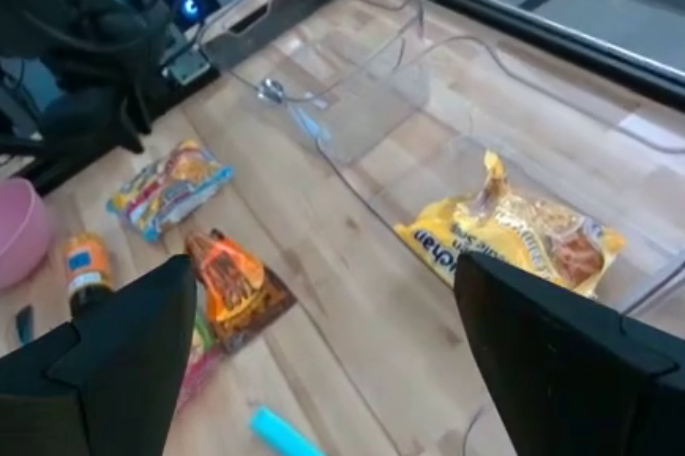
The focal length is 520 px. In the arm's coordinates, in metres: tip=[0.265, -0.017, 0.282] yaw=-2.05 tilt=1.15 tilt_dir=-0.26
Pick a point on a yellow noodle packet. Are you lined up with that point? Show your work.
Yellow noodle packet: pixel (507, 223)
Going straight down, the gripper lands: below the image
Offset right in the image ≈ 0.049 m
Offset up in the image ≈ 0.179 m
Image right, in the arm's axes = (cos(yaw), sin(yaw)) = (cos(-2.05), sin(-2.05)) = (-0.461, -0.887)
Image up, in the arm's axes = (-sin(yaw), cos(yaw)) = (0.887, -0.461)
Move = offset right * image right + offset up * image up = 0.049 * (-0.461, -0.887) + 0.179 * (0.887, -0.461) = (0.136, -0.126) m
Target = tip + move = (0.265, -0.017) + (0.136, -0.126) = (0.401, -0.143) m
Distance to move = sqrt(0.136^2 + (-0.126)^2) = 0.185 m
Lined up (within 0.02 m)? 0.185 >= 0.02, so no
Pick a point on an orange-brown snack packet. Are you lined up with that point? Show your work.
Orange-brown snack packet: pixel (251, 299)
Going straight down, the gripper lands: below the image
Offset right in the image ≈ -0.181 m
Offset up in the image ≈ 0.191 m
Image right, in the arm's axes = (cos(yaw), sin(yaw)) = (cos(-2.05), sin(-2.05)) = (-0.461, -0.887)
Image up, in the arm's axes = (-sin(yaw), cos(yaw)) = (0.887, -0.461)
Move = offset right * image right + offset up * image up = -0.181 * (-0.461, -0.887) + 0.191 * (0.887, -0.461) = (0.253, 0.072) m
Target = tip + move = (0.265, -0.017) + (0.253, 0.072) = (0.518, 0.055) m
Distance to move = sqrt(0.253^2 + 0.072^2) = 0.263 m
Lined up (within 0.02 m)? 0.263 >= 0.02, so no
